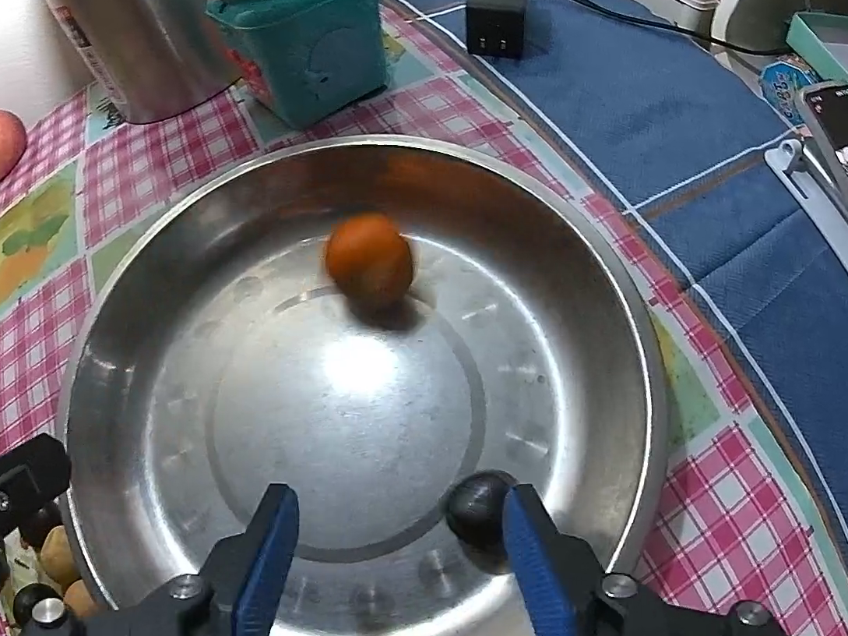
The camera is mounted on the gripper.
From this photo, how wide is the blurred round orange tangerine at (369,263)? Reply in plain English.
=> It's about 3.5 cm across.
Depth estimate for the counter at (782,485), please. Reply in plain English.
=> It's roughly 14.6 cm from the lens.
The blurred round orange tangerine at (369,263) is how far from the camera? Reply in plain English.
=> Roughly 18.3 cm.
What's the 3D distance the blurred round orange tangerine at (369,263) to the counter at (782,485)? Reply in plain English.
=> Around 19.5 cm.
